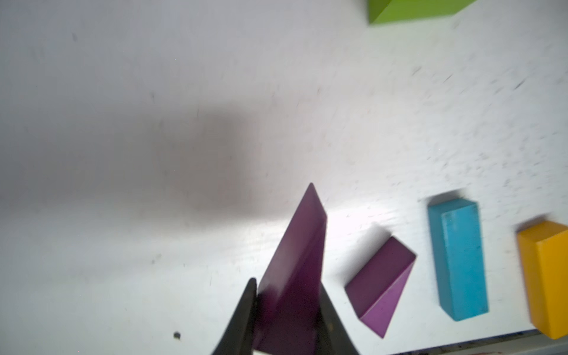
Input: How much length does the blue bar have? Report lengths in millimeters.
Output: Approximately 92 mm
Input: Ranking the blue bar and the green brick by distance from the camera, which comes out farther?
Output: The blue bar
